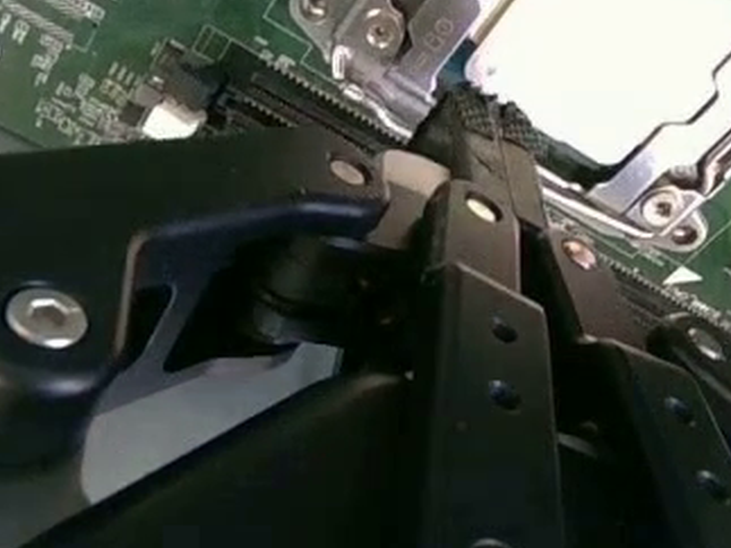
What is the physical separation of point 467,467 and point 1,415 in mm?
36

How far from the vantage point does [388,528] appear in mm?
72

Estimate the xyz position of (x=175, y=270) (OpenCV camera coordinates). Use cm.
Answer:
(-1.9, 0.0, 9.2)

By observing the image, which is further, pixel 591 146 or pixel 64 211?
pixel 591 146

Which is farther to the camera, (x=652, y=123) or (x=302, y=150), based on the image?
(x=652, y=123)

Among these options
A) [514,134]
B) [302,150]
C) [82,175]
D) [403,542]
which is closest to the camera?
[403,542]

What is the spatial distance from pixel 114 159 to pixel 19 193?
12 millimetres

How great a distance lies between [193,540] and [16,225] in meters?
0.03

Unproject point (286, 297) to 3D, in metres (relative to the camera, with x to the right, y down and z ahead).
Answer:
(-0.009, 0.003, 0.107)

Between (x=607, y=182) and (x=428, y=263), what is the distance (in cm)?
8.9

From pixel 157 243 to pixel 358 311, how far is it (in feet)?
0.11

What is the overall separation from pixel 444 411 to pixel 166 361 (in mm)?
36

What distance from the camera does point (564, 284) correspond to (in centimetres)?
11.4

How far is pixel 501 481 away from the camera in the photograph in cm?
7.3

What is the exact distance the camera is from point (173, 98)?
0.545 ft

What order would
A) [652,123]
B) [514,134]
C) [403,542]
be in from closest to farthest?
[403,542] < [514,134] < [652,123]

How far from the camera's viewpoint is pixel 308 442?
0.255ft

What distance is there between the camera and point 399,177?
126 millimetres

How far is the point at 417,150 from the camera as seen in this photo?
155 mm

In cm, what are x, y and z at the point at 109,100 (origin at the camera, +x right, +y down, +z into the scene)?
(-5.3, -3.6, 18.7)

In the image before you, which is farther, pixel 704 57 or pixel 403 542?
pixel 704 57

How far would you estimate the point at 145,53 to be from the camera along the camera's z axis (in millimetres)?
179

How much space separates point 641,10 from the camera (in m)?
0.15
